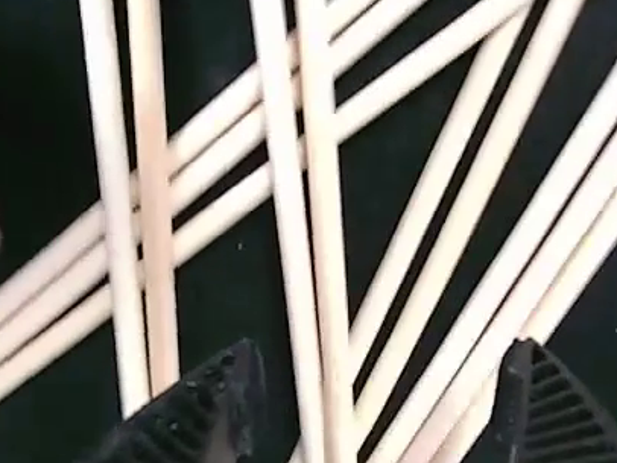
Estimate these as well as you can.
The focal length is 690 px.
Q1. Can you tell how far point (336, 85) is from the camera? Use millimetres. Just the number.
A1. 142

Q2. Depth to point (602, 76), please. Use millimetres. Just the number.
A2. 140

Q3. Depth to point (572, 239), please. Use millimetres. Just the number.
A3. 144

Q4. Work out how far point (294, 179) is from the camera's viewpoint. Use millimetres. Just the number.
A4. 142

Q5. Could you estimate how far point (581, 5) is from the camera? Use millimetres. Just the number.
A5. 139

